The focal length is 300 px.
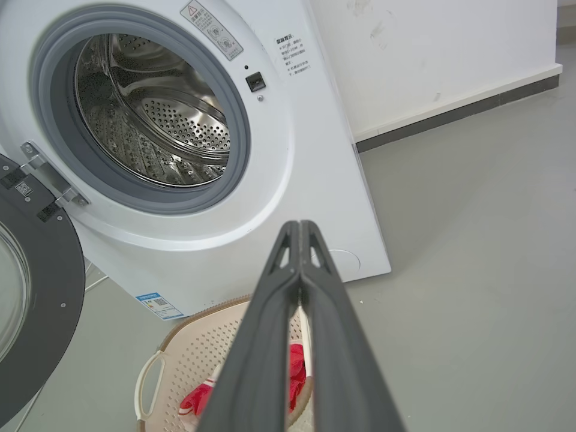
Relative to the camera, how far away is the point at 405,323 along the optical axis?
0.573 meters

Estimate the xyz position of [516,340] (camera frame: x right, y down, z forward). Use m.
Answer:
(0.378, 0.207, 0.473)

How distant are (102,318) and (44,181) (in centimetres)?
67.1

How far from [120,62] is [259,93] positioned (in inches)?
22.43

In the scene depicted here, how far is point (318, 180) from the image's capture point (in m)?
0.488

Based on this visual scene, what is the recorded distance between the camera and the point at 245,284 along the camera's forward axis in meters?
0.674

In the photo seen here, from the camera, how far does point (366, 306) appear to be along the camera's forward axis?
0.635 m

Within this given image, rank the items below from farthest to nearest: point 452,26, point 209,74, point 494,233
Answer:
point 452,26, point 494,233, point 209,74

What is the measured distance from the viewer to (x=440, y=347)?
0.515 metres

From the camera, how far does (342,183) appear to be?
49.1 cm

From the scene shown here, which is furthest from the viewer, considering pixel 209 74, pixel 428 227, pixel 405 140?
pixel 405 140

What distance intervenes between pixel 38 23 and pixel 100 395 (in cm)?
81.8

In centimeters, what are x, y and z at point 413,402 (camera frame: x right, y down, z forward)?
(20.4, 30.4, 47.2)

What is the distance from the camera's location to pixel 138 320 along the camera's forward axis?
3.010 feet

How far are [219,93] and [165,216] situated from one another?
27.8 centimetres

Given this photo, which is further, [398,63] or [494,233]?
[398,63]

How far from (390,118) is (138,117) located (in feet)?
2.601

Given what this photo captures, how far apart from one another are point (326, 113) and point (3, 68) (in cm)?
48.1

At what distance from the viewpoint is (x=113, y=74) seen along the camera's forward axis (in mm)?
774

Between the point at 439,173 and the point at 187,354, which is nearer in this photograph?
the point at 187,354

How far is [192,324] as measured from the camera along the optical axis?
1.963 ft

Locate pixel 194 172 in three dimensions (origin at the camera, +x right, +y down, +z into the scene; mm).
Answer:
(-263, -122, 829)

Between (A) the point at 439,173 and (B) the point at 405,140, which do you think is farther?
(B) the point at 405,140
